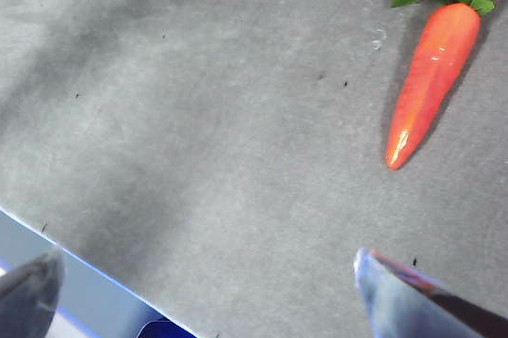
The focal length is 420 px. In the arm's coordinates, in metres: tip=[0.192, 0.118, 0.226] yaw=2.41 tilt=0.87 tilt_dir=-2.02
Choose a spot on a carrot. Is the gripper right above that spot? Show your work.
Carrot: at (448, 39)
Spot straight below the gripper: (299, 335)
Gap right in the image: about 0.136 m
Gap up in the image: about 0.208 m
Image right, in the arm's axes = (cos(yaw), sin(yaw)) = (cos(2.41), sin(2.41)) = (-0.744, 0.668)
Image up, in the arm's axes = (-sin(yaw), cos(yaw)) = (-0.668, -0.744)
Move = gap right * image right + gap up * image up = 0.136 * (-0.744, 0.668) + 0.208 * (-0.668, -0.744) = (-0.240, -0.064) m
Goal = tip + move = (0.192, 0.118) + (-0.240, -0.064) = (-0.048, 0.054) m
Distance to move = sqrt((-0.240)^2 + (-0.064)^2) = 0.248 m
Lined up (within 0.02 m)? 0.248 >= 0.02, so no
